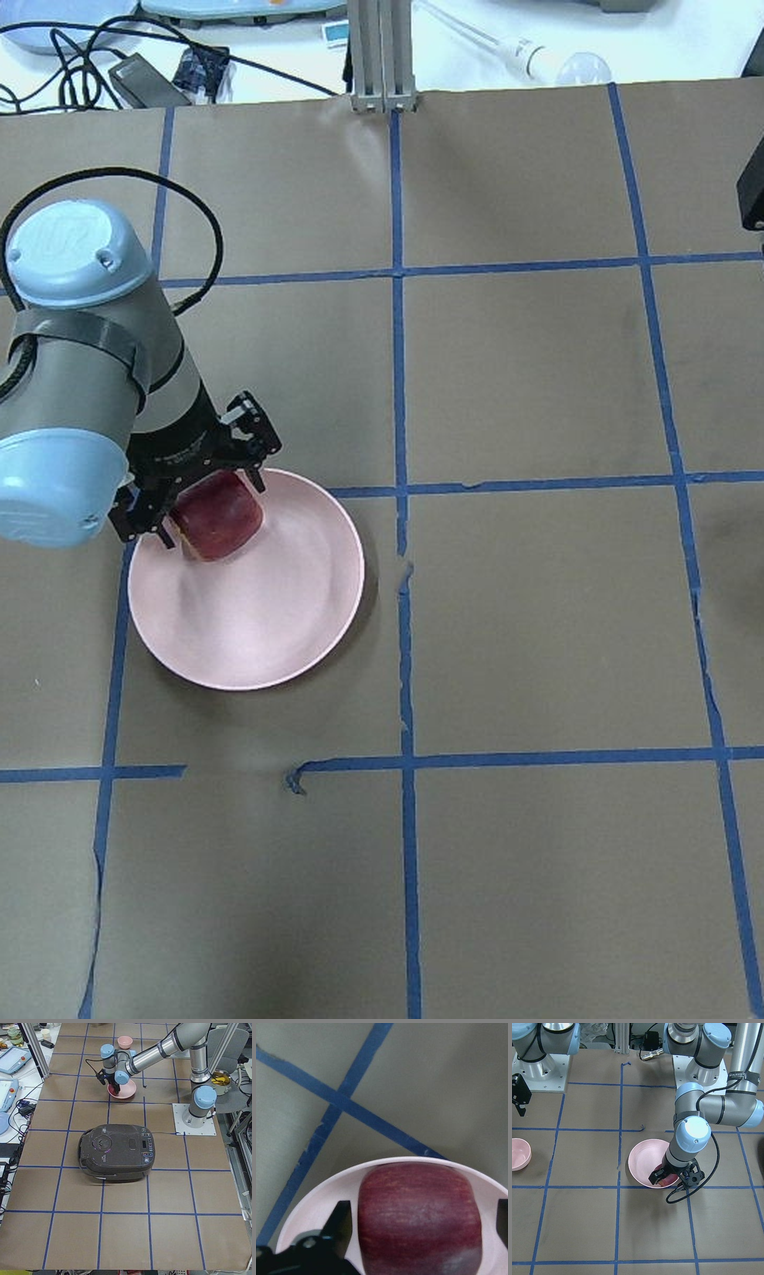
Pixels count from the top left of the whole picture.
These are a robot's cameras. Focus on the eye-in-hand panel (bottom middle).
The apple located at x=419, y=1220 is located 4.1 centimetres from the end effector's fingertips.
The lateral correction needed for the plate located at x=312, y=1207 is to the left.
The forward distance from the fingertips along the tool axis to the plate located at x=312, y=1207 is 0.9 centimetres.
